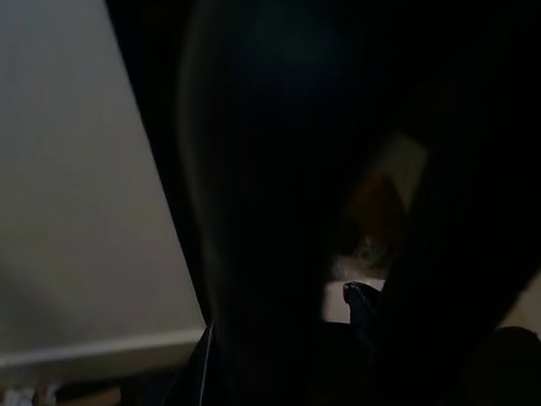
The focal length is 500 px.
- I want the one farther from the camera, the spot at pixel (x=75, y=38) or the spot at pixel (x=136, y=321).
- the spot at pixel (x=136, y=321)
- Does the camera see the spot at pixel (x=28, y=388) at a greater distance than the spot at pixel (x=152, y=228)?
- yes
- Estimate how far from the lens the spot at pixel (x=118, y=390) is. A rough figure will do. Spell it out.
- eighty-four centimetres
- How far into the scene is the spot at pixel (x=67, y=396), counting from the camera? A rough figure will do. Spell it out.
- eighty-five centimetres
